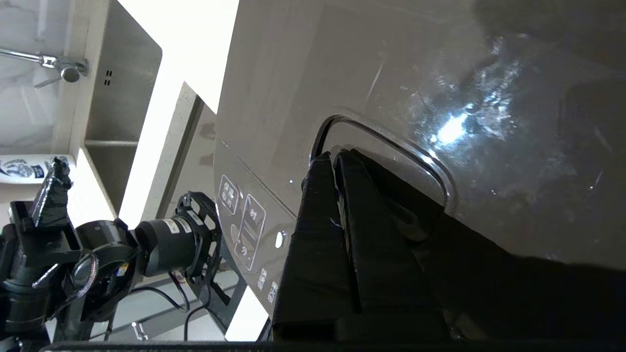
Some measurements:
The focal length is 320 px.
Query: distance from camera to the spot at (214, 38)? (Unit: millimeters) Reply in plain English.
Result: The spot at (214, 38) lies at roughly 493 millimeters from the camera.
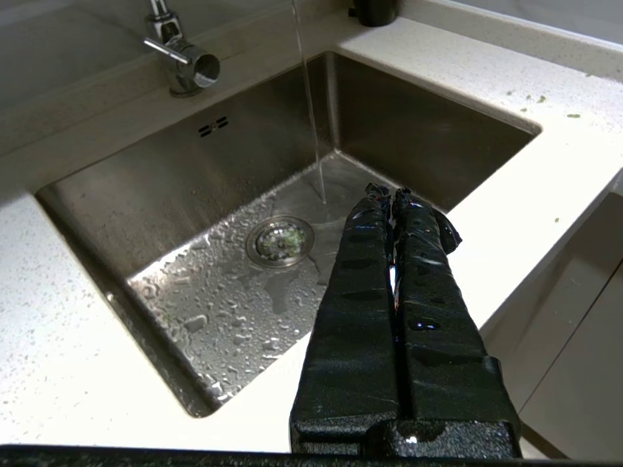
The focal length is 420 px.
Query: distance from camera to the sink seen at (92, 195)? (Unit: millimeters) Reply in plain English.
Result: The sink seen at (92, 195) lies at roughly 596 millimeters from the camera.
